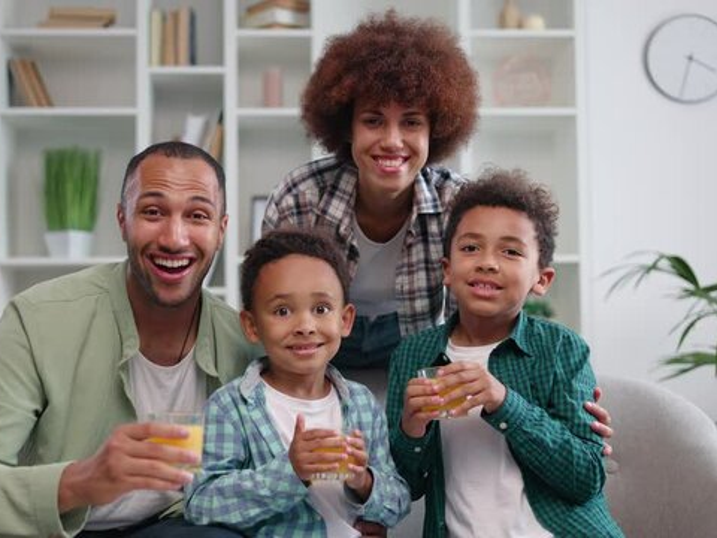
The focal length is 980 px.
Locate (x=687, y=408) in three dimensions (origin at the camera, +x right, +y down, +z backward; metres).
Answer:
(0.79, 0.34, -2.39)

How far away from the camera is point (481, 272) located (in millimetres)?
1923

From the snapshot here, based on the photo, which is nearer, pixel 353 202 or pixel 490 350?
pixel 490 350

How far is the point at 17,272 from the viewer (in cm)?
468

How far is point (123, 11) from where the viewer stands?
485cm

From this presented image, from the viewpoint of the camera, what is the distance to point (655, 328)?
4848 mm

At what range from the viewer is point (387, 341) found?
8.07 feet

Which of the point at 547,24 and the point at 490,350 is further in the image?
the point at 547,24

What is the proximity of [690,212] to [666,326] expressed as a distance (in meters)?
0.58

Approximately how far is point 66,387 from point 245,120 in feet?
9.50

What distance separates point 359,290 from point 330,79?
55cm

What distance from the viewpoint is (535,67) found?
4.77 metres

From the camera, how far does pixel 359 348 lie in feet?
8.01

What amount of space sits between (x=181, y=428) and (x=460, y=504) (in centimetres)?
70

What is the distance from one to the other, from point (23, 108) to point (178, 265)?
2993 millimetres

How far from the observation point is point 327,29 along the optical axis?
4596 millimetres

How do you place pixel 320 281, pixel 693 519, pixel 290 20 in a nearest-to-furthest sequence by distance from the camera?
pixel 320 281
pixel 693 519
pixel 290 20

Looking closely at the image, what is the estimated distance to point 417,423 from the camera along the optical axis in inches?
70.3

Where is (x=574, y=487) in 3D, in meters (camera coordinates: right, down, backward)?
(0.40, 0.41, -1.84)

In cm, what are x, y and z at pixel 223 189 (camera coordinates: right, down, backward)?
(-28, -16, -199)

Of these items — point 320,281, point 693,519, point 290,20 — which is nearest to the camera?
point 320,281

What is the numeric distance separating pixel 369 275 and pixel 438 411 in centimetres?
86
